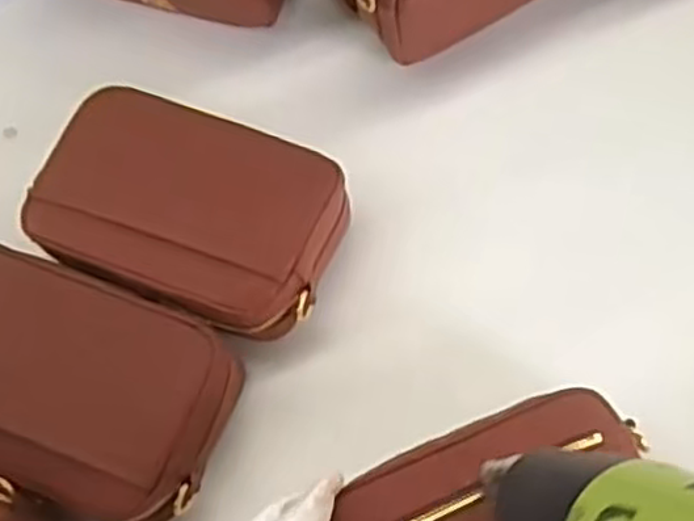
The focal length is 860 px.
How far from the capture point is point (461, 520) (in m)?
0.448

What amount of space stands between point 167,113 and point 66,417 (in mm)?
204

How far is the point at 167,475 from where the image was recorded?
1.668 ft

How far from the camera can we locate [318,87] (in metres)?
0.662

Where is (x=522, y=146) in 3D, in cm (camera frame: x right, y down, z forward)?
(13.1, -8.4, 62.3)

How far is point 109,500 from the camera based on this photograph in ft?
1.655

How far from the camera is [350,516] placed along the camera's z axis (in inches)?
18.10

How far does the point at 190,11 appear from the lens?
27.03 inches

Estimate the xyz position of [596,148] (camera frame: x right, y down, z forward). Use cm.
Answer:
(18.3, -8.1, 61.3)

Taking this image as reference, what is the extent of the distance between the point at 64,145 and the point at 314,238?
7.11 inches

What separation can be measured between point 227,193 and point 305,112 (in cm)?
12.5

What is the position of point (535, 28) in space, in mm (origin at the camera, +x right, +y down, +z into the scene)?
(145, -175, 643)

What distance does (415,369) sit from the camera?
0.579 metres

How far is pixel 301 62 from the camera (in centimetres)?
67.3

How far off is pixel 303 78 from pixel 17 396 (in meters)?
0.302

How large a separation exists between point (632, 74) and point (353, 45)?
0.212 m

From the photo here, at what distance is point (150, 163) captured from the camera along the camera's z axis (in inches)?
22.80
